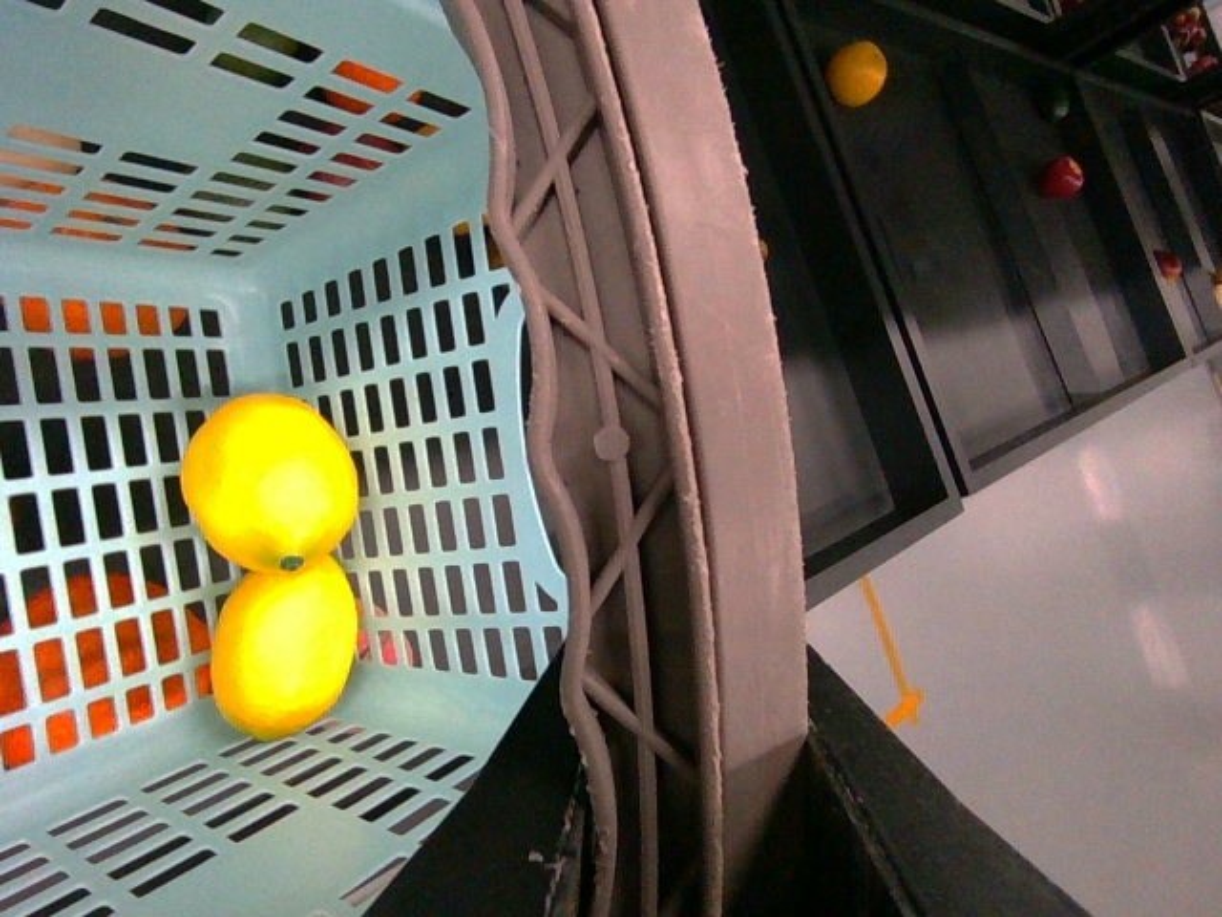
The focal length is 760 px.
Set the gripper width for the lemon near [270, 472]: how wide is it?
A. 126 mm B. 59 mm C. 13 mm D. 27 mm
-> B
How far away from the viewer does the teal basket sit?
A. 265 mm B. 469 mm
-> A
